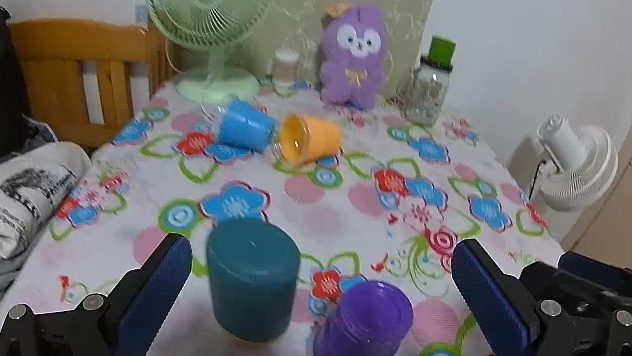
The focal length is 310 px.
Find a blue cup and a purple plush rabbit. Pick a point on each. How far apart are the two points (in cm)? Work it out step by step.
Blue cup: pixel (244, 127), depth ≈ 43.0 cm
Purple plush rabbit: pixel (354, 39), depth ≈ 60.9 cm
Offset across the image ≈ 25.9 cm
Depth offset = 60.9 - 43.0 = 17.9 cm
Total distance = √(offset across the image² + depth offset²) = √(25.9² + 17.9²) = 31.5 cm
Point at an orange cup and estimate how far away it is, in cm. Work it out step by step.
Position in the image: (306, 138)
Edge pixels: (279, 140), (341, 140)
Span in pixels = 341 - 279 = 62 px
Real span ≈ 9.0 cm
Depth = focal length · real span / span in pixels = 310 · 9.0 / 62 = 45.0 cm
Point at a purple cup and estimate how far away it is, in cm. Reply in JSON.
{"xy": [360, 337], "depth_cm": 16.8}
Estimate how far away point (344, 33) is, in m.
0.610
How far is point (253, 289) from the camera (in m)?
0.170
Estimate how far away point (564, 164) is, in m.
0.679
